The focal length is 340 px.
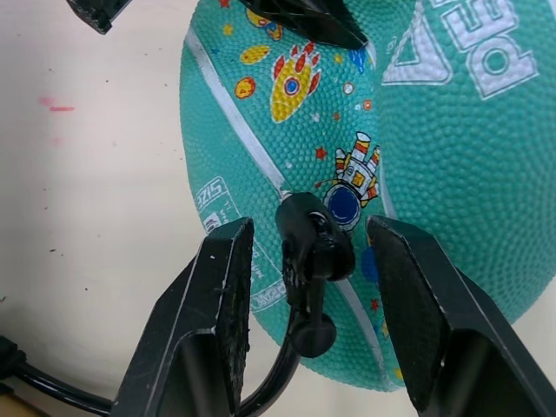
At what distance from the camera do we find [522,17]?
81 millimetres

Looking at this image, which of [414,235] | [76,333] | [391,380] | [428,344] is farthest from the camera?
[76,333]

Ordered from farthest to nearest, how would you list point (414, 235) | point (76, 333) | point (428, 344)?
point (76, 333) > point (414, 235) > point (428, 344)

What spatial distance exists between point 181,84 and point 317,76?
0.203 ft

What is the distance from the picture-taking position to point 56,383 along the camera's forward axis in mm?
168

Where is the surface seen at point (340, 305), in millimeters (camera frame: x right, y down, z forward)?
(22, 36, 123)

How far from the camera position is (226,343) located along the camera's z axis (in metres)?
0.064

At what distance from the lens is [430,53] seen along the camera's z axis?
0.087m

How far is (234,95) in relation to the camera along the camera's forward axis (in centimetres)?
13.2

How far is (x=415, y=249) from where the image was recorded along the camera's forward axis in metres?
0.074

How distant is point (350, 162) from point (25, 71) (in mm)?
230

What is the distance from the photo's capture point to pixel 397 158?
9.7cm

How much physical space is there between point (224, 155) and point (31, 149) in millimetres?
156

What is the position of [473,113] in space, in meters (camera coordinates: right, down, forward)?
(0.048, -0.022, 0.083)

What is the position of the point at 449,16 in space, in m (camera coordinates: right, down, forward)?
(0.043, -0.048, 0.086)

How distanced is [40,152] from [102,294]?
0.100 metres

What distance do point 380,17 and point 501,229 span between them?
7.5cm

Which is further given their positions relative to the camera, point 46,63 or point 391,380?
point 46,63

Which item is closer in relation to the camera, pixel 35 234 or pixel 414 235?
pixel 414 235

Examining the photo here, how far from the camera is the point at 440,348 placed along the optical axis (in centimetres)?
6.0

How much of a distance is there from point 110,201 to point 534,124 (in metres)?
0.212

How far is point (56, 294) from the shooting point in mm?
194

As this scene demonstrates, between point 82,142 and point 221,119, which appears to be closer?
point 221,119
